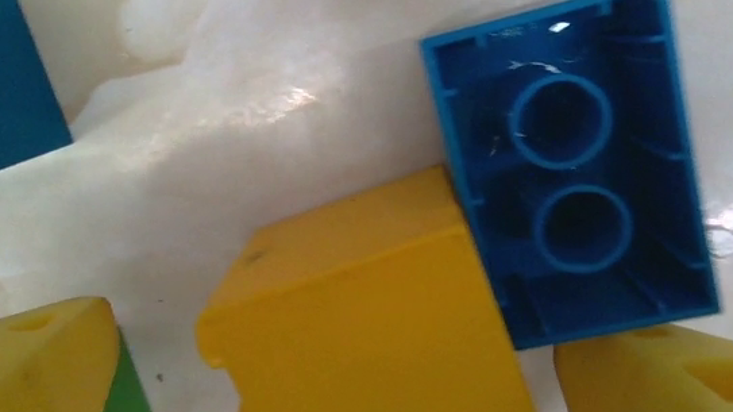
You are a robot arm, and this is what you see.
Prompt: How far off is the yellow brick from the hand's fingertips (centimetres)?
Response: 2.7 cm.

